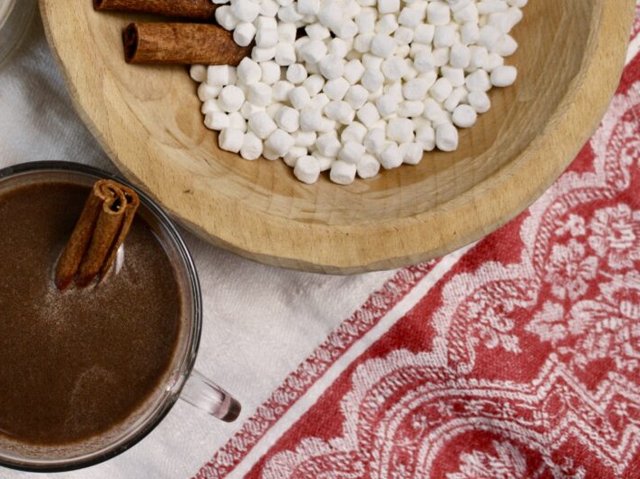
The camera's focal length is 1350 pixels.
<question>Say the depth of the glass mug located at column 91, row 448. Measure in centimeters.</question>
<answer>The glass mug located at column 91, row 448 lies at roughly 45.1 cm from the camera.</answer>
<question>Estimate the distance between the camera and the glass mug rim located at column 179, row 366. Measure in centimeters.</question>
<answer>The glass mug rim located at column 179, row 366 appears at a camera distance of 45.5 cm.</answer>
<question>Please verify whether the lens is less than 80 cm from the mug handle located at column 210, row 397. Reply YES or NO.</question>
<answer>YES</answer>
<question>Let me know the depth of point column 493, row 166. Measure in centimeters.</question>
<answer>Along the camera's viewing axis, point column 493, row 166 is 44.9 cm out.</answer>
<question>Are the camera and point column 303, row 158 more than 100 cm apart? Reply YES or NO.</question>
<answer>NO</answer>
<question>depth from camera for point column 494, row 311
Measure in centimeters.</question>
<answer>From the lens, point column 494, row 311 is about 49.8 cm away.</answer>
